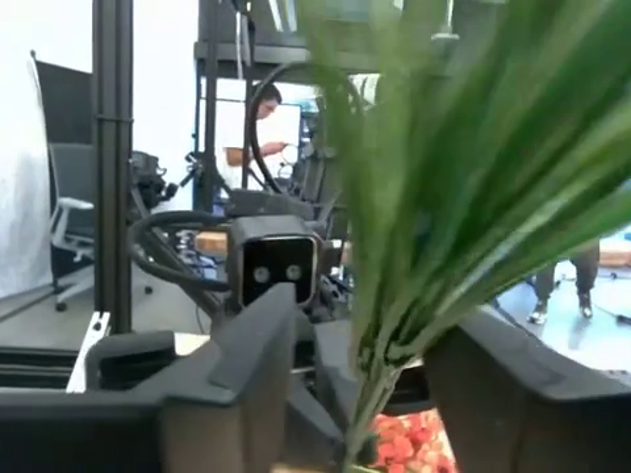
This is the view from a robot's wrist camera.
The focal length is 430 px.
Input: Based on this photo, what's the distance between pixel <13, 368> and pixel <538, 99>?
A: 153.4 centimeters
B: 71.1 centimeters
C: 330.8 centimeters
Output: B: 71.1 centimeters
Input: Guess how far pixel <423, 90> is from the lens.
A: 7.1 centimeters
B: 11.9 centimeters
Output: A: 7.1 centimeters
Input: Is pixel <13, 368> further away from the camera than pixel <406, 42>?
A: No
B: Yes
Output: B: Yes
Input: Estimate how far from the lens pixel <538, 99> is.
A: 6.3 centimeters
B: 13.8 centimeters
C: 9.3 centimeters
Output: A: 6.3 centimeters
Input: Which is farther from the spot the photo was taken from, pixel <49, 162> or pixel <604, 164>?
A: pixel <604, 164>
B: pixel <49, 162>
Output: B: pixel <49, 162>
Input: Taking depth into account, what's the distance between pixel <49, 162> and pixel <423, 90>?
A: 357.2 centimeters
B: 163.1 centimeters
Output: A: 357.2 centimeters
